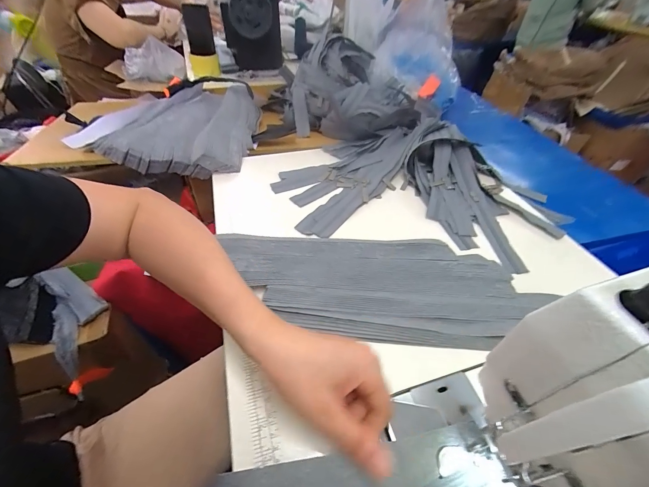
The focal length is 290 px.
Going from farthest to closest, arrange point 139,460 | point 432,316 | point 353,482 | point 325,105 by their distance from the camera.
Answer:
point 325,105 → point 139,460 → point 432,316 → point 353,482

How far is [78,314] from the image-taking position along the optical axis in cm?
53.4

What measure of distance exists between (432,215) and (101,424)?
0.58 m

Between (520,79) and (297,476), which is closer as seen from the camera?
(297,476)

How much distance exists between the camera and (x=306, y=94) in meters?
0.66

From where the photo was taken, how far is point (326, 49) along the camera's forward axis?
26.96 inches

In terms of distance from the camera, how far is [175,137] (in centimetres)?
57.2

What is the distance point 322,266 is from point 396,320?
4.37 inches

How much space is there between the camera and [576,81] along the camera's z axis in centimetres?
171.5

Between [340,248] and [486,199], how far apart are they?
12.06 inches

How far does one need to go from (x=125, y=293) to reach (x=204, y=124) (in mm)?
387

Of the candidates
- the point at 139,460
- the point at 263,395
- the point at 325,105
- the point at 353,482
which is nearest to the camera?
the point at 353,482

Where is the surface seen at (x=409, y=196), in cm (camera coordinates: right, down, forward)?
(15.2, -8.4, 51.5)

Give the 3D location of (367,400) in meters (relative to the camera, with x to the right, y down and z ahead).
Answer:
(0.036, 0.127, 0.233)

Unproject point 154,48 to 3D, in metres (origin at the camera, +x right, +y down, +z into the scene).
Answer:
(-0.497, -0.574, 0.859)

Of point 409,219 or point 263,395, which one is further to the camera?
point 409,219

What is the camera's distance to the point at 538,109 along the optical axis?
181.7 centimetres

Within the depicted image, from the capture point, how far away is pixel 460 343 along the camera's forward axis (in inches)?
12.54

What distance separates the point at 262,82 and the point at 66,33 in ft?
2.34

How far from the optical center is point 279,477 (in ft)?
0.73

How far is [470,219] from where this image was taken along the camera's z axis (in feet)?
1.54

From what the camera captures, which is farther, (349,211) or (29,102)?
(29,102)

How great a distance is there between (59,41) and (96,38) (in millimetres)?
221
